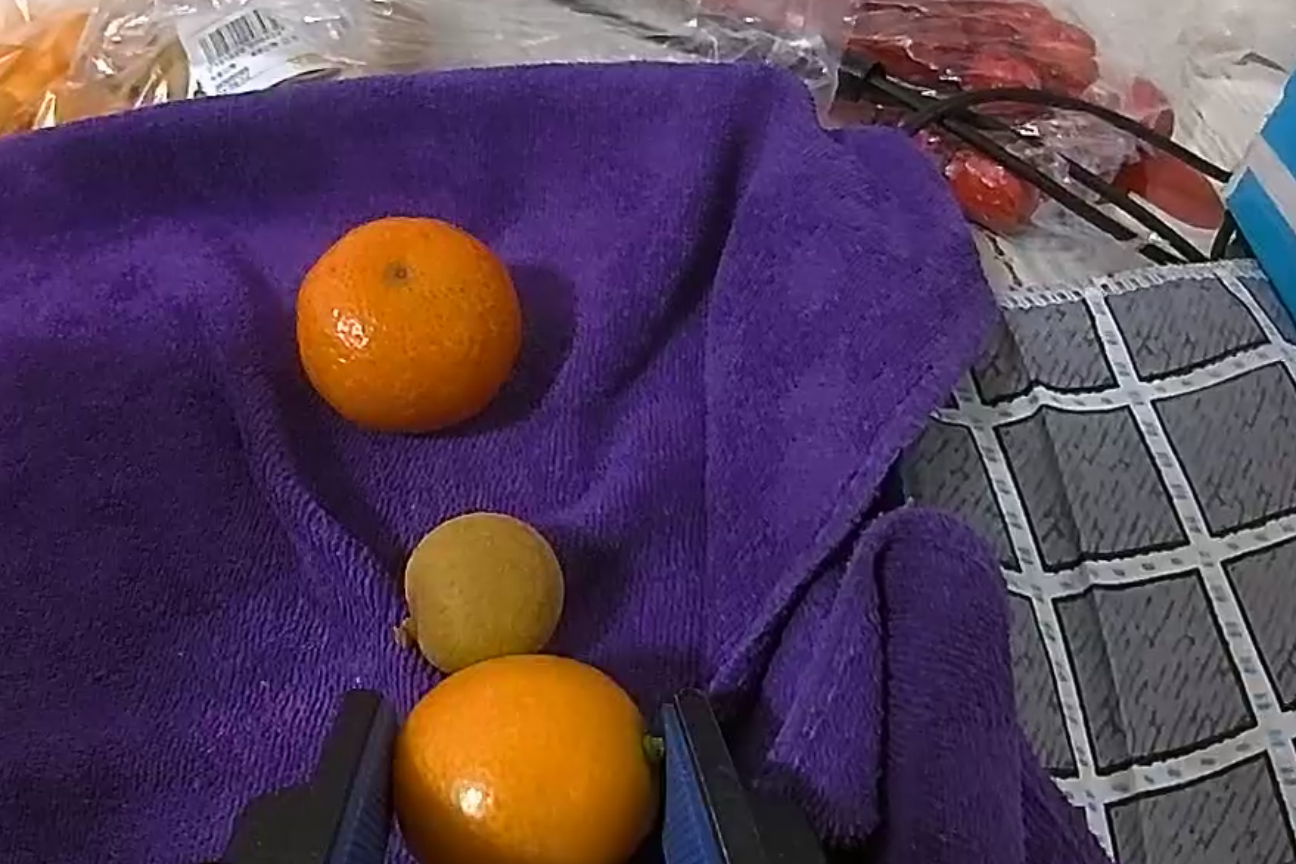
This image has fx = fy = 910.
[request] Any idea how wide the orange at (406, 313) is in centimeters?
[reply] 4.1 centimetres
[request] Which is nearest the camera out of the small yellow fruit at (479, 580) and the orange at (406, 313)?
[reply] the small yellow fruit
[request] depth of the purple towel at (95, 606)
Answer in centimeters.
[reply] 15.7 centimetres
[request] How distant is the purple towel at (95, 606) from the orange at (406, 313) in centimeters?
[reply] 8.0 centimetres
